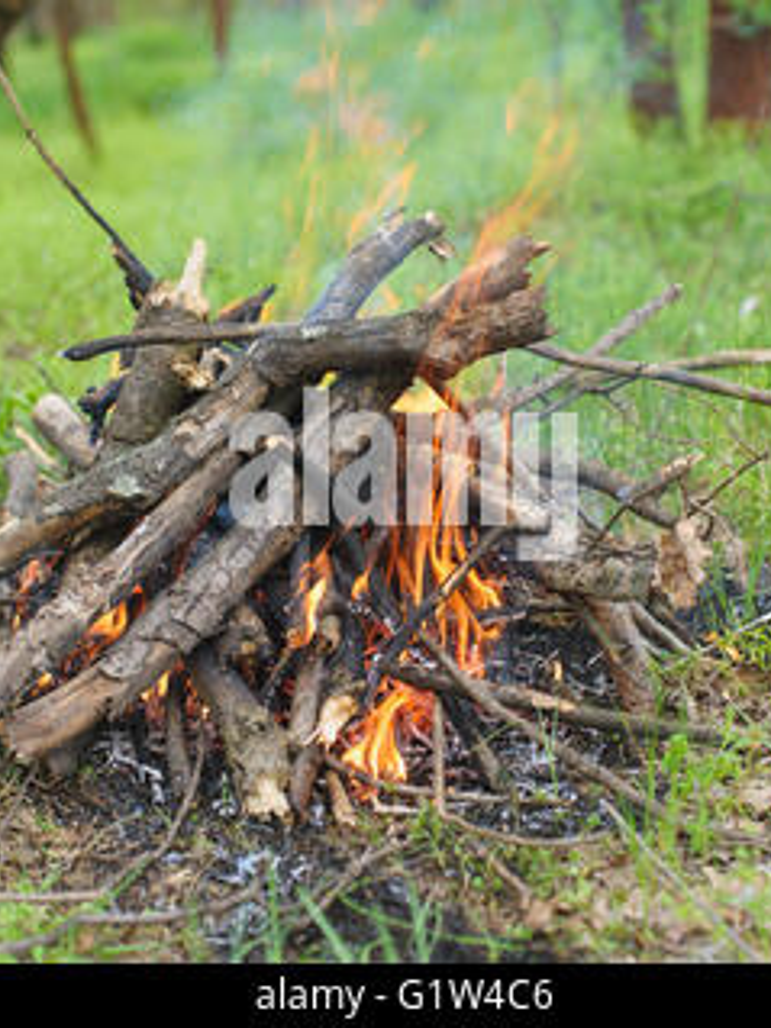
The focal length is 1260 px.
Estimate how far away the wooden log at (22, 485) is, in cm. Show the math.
Opposite edges: (23, 450), (18, 516)
Real size ≈ 19.5 cm
Size in the image = sqrt((23 - 18)^2 + (516 - 450)^2) = 66 px
Distance from the camera = focal length * real size / size in the image = 1260 * 19.5 / 66 = 372.3 cm
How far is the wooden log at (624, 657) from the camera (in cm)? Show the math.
Opposite edges: (602, 601), (649, 713)
Real size ≈ 28.9 cm
Size in the image = sqrt((649 - 602)^2 + (713 - 601)^2) = 121 px
Distance from the camera = focal length * real size / size in the image = 1260 * 28.9 / 121 = 300.9 cm
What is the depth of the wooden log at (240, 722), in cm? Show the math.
Opposite edges: (212, 647), (280, 820)
Real size ≈ 41.3 cm
Size in the image = sqrt((280 - 212)^2 + (820 - 647)^2) = 186 px
Distance from the camera = focal length * real size / size in the image = 1260 * 41.3 / 186 = 279.8 cm
